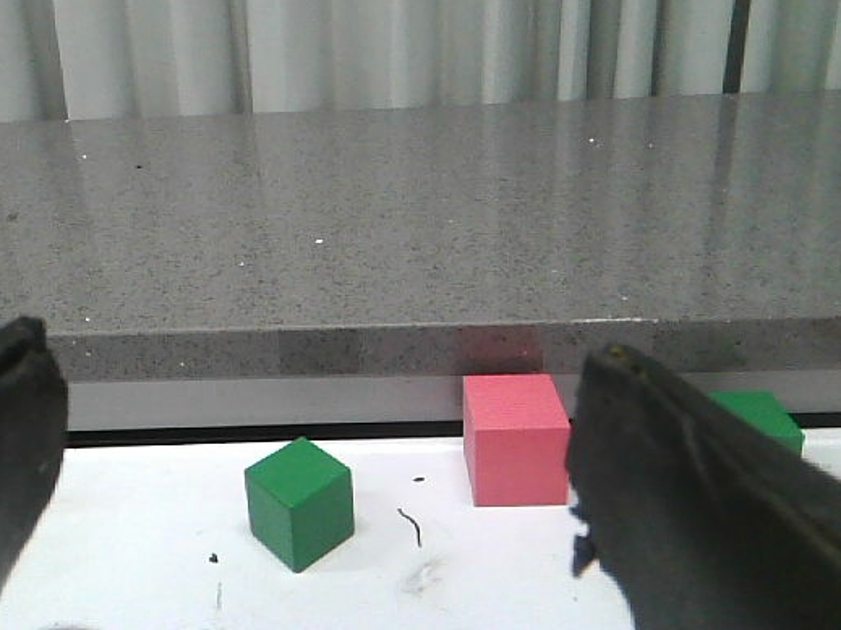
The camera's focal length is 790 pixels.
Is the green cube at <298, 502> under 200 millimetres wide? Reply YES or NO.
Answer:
YES.
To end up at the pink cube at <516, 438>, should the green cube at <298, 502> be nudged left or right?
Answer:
Right.
